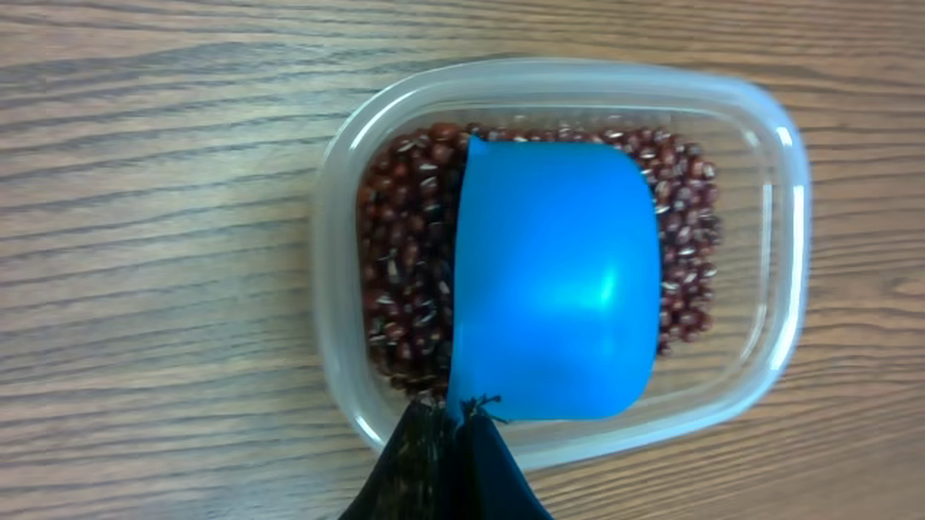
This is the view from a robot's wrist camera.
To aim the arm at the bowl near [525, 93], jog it 2.7 cm to the right and 5.3 cm up.
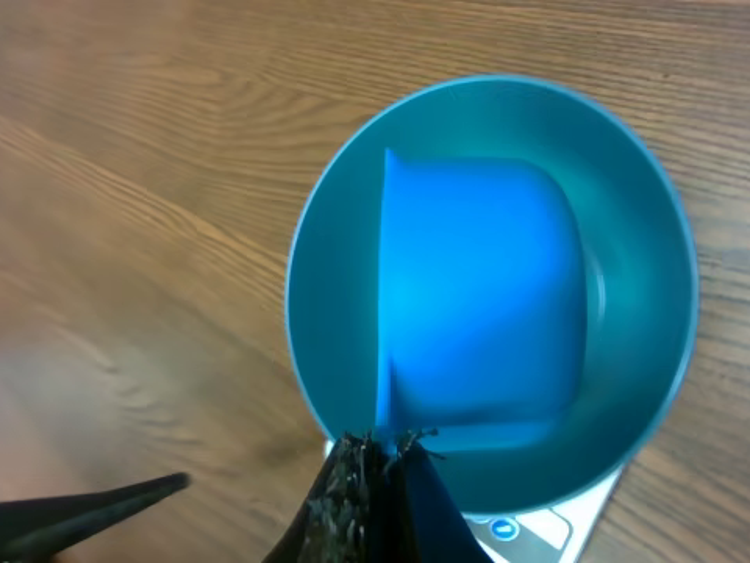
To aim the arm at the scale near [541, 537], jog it 7.2 cm to the right and 14.5 cm down.
